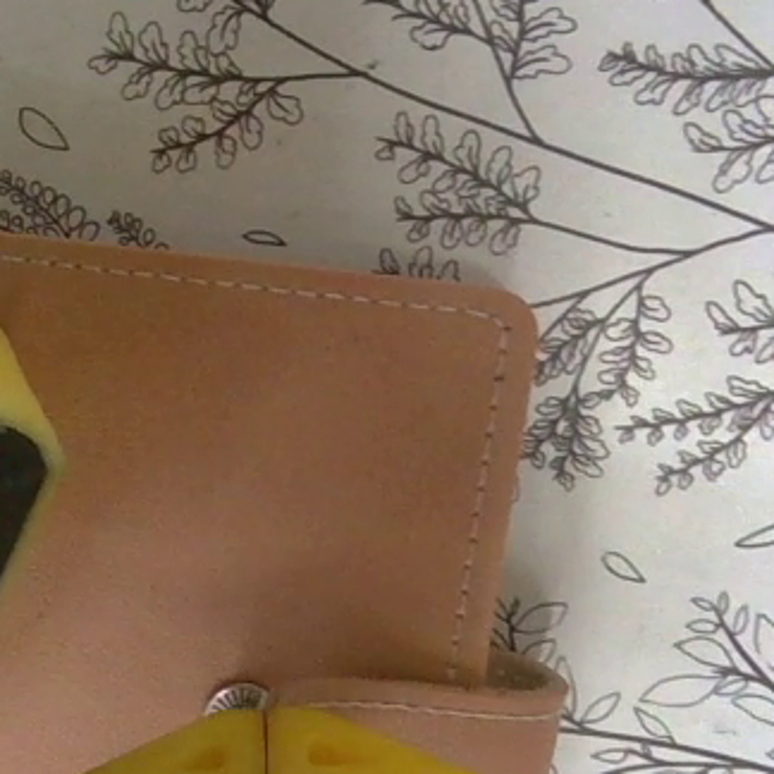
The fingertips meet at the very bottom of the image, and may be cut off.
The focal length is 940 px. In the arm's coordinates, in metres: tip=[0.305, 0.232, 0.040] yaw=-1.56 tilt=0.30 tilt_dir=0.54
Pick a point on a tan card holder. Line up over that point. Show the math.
Tan card holder: pixel (280, 505)
Going straight down, the gripper lands at: (283, 683)
Offset right in the picture ≈ 0.000 m
Offset up in the picture ≈ 0.021 m
Picture right, in the arm's axes = (cos(yaw), sin(yaw)) = (cos(-1.56), sin(-1.56)) = (0.011, -1.000)
Picture up, in the arm's axes = (-sin(yaw), cos(yaw)) = (1.000, 0.011)
Move = offset right × picture right + offset up × picture up = 0.000 × (0.011, -1.000) + 0.021 × (1.000, 0.011) = (0.021, 0.000) m
Goal = tip + move = (0.305, 0.232) + (0.021, 0.000) = (0.326, 0.232) m
Distance to move = √(0.021² + 0.000²) = 0.021 m
Already lined up (within 0.02 m)? 0.021 ≥ 0.02, so no
